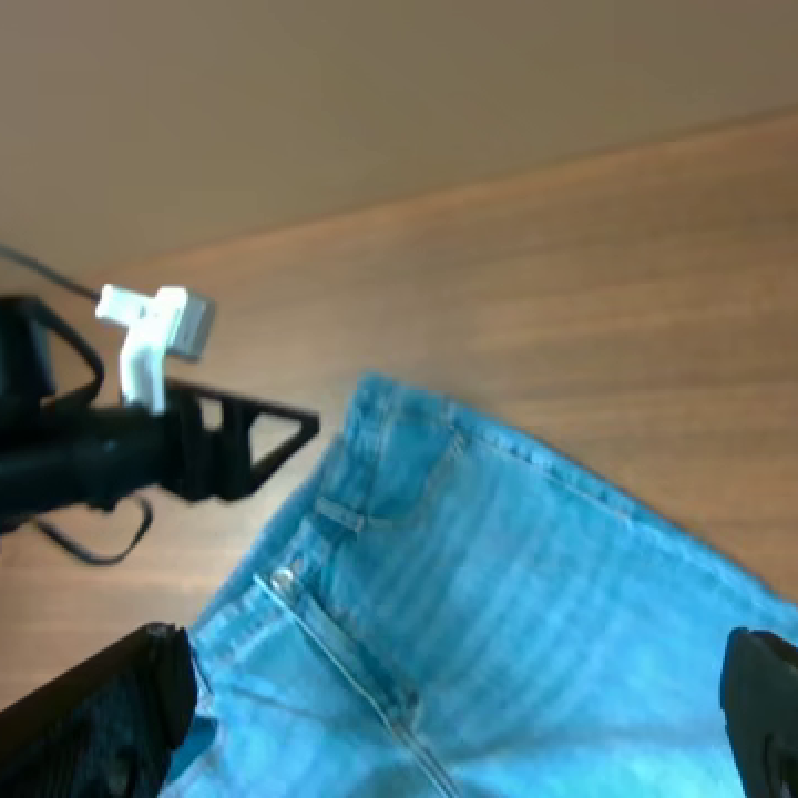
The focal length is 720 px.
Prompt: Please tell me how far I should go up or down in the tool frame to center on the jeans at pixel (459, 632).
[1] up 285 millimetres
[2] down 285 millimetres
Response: 2

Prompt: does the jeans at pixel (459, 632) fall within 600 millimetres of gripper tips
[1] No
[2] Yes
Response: 2

